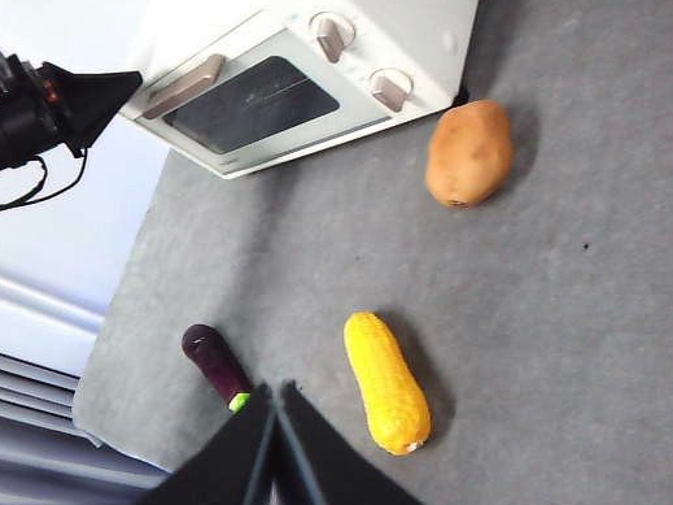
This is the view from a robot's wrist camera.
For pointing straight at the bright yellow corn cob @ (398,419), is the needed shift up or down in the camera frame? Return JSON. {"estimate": "down"}
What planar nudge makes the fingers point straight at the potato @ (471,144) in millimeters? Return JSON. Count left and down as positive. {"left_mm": -148, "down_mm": -8}
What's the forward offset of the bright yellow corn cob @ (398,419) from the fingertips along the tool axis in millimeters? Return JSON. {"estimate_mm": 244}
